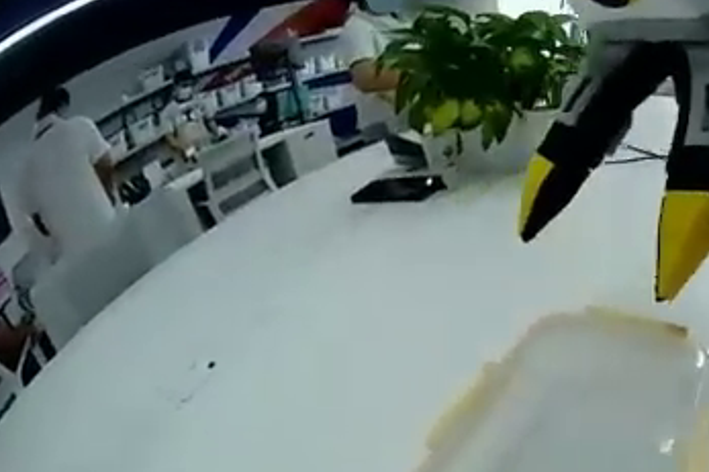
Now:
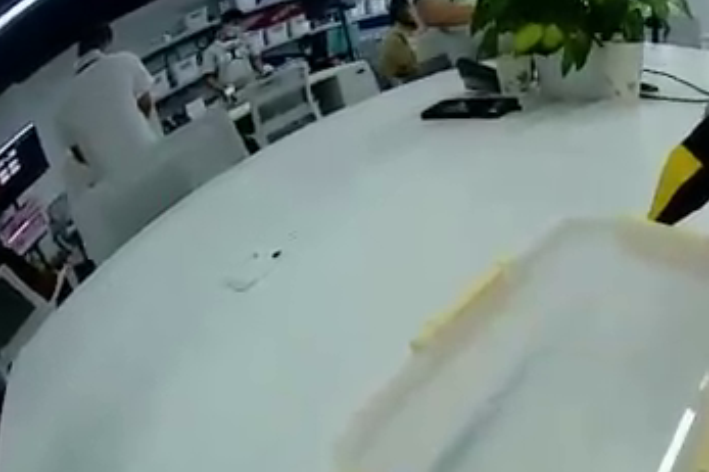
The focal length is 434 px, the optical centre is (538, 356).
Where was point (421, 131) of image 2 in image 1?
[354, 214]
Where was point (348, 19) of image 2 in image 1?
[298, 79]
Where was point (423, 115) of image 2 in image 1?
[353, 198]
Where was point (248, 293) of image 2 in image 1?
[192, 397]
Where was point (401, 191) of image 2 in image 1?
[326, 288]
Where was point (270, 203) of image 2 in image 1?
[212, 297]
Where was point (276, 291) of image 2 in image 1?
[215, 397]
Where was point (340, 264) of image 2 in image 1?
[269, 371]
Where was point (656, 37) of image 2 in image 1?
hidden
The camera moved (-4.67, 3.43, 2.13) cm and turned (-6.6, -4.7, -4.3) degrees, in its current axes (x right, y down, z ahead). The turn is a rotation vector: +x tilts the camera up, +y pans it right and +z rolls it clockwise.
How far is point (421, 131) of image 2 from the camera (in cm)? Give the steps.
Same point in image 1: (354, 214)
Lens distortion: too large to triangulate
Depth by eye ≈ 59.3 cm
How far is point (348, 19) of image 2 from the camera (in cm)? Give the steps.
Same point in image 1: (298, 79)
Lens distortion: too large to triangulate
Depth by eye ≈ 296.2 cm
